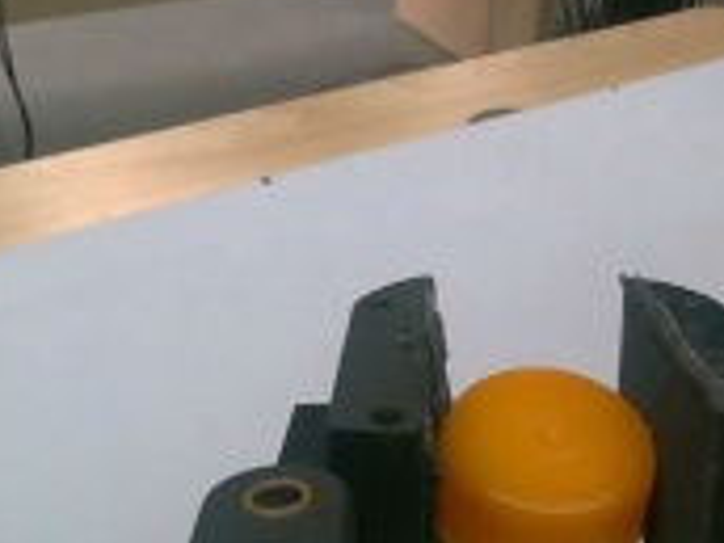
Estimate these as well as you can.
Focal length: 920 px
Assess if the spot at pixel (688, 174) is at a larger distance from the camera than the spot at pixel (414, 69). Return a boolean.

false

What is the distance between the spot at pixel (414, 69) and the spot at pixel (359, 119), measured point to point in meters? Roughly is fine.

1.7m

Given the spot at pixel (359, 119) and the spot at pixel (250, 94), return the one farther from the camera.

the spot at pixel (250, 94)

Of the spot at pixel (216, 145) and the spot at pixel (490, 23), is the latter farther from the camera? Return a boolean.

true

